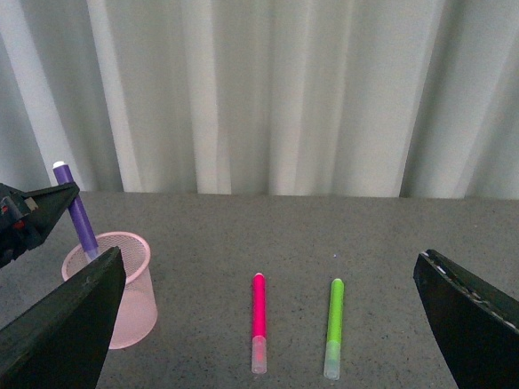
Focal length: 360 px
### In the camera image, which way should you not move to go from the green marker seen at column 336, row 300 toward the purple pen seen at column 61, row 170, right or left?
Right.

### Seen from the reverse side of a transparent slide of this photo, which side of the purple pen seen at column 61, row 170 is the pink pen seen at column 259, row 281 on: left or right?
Left.

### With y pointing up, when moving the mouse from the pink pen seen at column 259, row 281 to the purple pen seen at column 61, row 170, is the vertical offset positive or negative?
Positive.

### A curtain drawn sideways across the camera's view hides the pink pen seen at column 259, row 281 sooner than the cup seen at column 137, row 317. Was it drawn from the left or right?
Right.

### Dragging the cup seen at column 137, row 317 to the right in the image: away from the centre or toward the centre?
Toward the centre.

